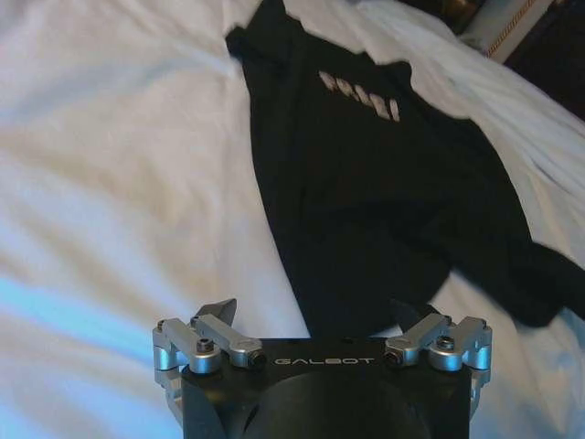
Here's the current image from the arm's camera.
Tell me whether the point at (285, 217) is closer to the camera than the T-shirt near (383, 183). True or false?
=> true
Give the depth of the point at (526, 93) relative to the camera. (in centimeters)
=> 110.7 centimeters
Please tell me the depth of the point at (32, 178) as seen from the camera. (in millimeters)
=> 233 millimeters
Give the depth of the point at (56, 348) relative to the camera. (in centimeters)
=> 18.2 centimeters
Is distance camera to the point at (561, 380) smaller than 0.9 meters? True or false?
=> true
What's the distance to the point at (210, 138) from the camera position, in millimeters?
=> 325 millimeters
